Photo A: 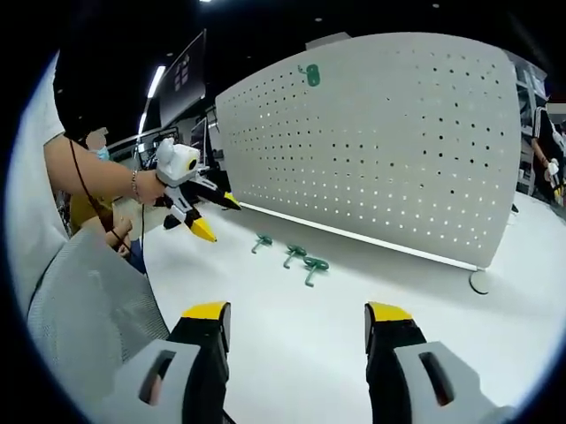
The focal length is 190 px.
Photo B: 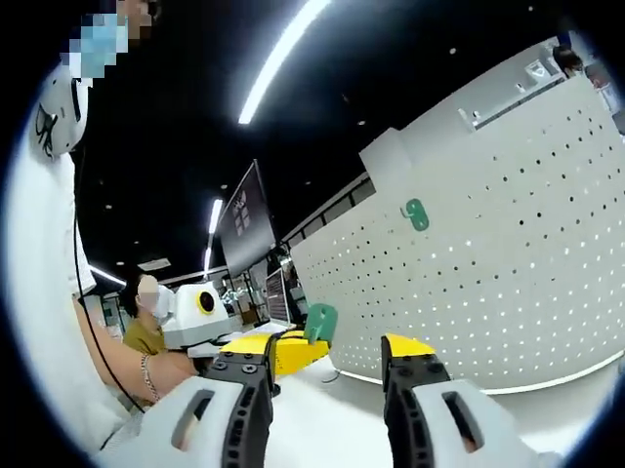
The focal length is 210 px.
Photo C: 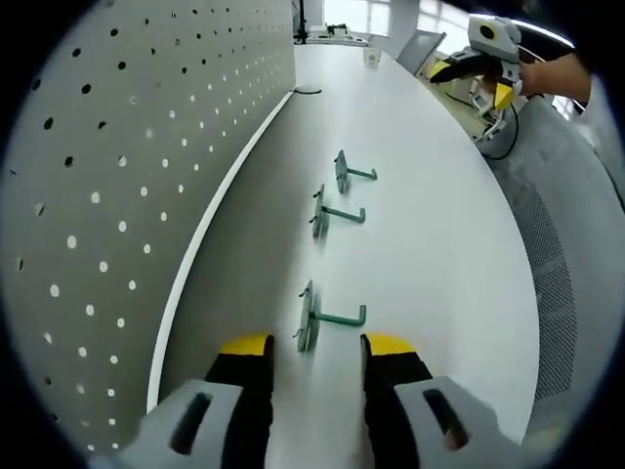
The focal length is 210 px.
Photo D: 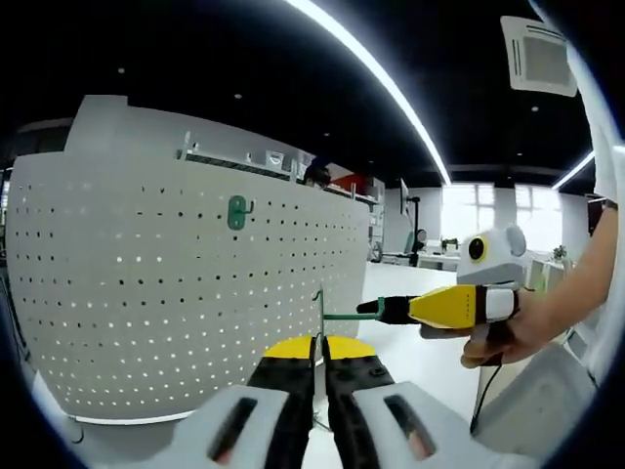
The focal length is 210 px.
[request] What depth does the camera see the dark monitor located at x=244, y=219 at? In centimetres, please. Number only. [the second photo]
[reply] 83.6
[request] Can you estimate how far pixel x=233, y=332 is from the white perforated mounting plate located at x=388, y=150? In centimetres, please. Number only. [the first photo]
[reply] 33.8
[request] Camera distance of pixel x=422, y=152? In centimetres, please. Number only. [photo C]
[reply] 22.9
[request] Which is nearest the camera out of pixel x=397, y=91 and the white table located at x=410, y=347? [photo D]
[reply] white table located at x=410, y=347
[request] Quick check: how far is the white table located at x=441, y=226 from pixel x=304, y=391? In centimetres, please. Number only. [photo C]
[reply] 17.6
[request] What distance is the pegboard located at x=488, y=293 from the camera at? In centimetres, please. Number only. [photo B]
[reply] 19.2
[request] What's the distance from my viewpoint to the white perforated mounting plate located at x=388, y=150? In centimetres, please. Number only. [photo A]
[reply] 24.7
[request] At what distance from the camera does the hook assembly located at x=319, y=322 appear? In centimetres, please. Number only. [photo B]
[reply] 15.8
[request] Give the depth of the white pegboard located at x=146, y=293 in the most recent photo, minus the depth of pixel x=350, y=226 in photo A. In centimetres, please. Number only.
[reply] -18.5
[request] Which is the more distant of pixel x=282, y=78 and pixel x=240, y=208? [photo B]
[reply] pixel x=282, y=78
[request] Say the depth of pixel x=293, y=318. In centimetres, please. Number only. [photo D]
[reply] 34.4
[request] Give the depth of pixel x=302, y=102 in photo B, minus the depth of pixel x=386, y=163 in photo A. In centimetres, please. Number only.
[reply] 167.3
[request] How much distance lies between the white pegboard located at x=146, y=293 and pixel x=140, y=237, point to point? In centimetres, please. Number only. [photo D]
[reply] 6.5
